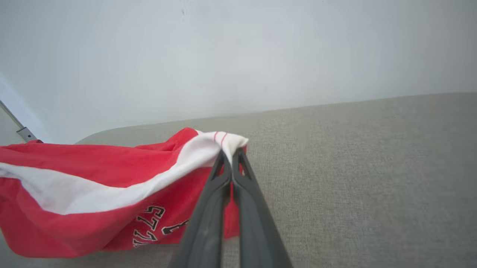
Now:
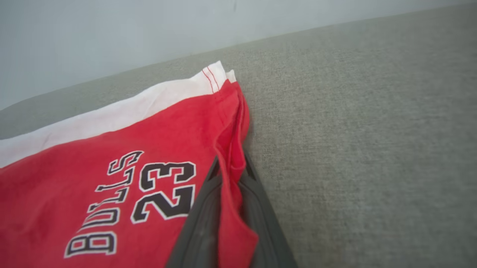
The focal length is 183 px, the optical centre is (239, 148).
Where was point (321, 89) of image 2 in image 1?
[311, 145]
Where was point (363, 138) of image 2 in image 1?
[323, 162]
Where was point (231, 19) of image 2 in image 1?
[269, 106]
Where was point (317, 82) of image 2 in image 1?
[310, 142]
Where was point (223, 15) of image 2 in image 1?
[264, 104]
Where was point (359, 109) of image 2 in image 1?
[325, 153]
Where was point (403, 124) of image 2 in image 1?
[340, 159]
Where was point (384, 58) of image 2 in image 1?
[342, 135]
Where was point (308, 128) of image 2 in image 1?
[303, 158]
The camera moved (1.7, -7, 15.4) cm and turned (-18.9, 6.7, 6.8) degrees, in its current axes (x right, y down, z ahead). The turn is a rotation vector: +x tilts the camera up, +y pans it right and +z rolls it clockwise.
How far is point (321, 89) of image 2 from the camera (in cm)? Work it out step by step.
In image 1: (311, 145)
Lens distortion: small
With the camera's turn undone = (311, 145) rotated by (18.9, -6.7, -6.8) degrees = (287, 76)
Parallax in x = 287 - 321 = -34 px
Pixels from centre = 287 - 239 = 48 px
Depth = (focal length × move right - pixels from centre × move ahead) / parallax = (183 × 1.7 - 48 × 15.4) / (-34) = (311.1 - 739.2) / (-34) = -428.1 / (-34) = 12.6 cm
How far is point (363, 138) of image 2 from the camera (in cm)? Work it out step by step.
In image 1: (323, 162)
Lens distortion: small
With the camera's turn undone = (323, 162) rotated by (18.9, -6.7, -6.8) degrees = (298, 93)
Parallax in x = 298 - 363 = -65 px
Pixels from centre = 298 - 239 = 59 px
Depth = (focal length × move right - pixels from centre × move ahead) / parallax = (183 × 1.7 - 59 × 15.4) / (-65) = (311.1 - 908.6) / (-65) = -597.5 / (-65) = 9.2 cm
